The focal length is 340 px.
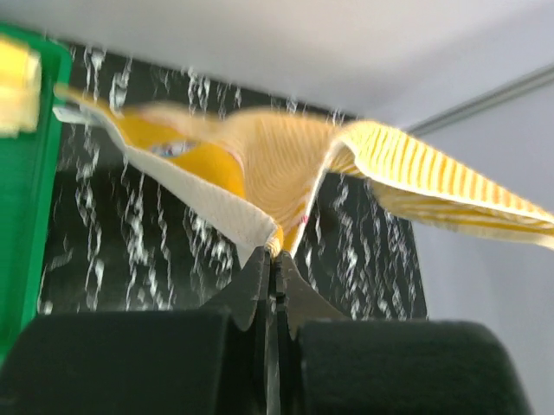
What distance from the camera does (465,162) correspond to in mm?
862

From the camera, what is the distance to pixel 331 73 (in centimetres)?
66.5

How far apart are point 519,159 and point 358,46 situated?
1.580ft

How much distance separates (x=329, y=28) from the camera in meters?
0.533

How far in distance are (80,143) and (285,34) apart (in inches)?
13.72

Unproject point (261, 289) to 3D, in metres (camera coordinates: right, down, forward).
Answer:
(-0.005, 0.022, 0.093)

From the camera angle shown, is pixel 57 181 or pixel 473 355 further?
pixel 57 181

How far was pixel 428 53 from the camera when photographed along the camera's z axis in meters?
0.627

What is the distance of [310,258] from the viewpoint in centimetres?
66.5

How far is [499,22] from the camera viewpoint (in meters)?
0.555

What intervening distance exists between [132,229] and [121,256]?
4.0 cm

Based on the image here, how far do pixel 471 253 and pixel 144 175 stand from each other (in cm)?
78.6

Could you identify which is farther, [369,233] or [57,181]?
[369,233]

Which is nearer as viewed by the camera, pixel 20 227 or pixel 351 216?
pixel 20 227

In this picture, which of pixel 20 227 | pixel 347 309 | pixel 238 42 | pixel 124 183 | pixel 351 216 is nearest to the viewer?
pixel 20 227

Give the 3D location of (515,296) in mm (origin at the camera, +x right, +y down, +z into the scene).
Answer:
(547, 197, 770)

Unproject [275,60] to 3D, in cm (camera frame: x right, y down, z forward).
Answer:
(-0.5, -27.1, 60.4)

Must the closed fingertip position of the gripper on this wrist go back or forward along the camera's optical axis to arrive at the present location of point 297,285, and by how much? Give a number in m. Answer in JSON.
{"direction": "back", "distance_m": 0.053}

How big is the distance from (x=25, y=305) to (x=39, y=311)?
56 mm

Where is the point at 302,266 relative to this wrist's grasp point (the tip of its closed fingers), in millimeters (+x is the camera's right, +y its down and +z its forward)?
(48, 89, 501)

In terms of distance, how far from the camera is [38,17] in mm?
452

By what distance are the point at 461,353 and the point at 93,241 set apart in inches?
19.40

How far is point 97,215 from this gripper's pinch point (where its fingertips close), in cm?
39.2

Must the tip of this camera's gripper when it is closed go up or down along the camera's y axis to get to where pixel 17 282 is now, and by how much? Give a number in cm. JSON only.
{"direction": "down", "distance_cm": 6.3}

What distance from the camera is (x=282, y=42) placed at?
55.6 cm

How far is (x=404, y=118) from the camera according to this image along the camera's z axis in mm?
932

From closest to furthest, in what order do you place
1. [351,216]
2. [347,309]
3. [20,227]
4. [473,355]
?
[473,355] < [20,227] < [347,309] < [351,216]
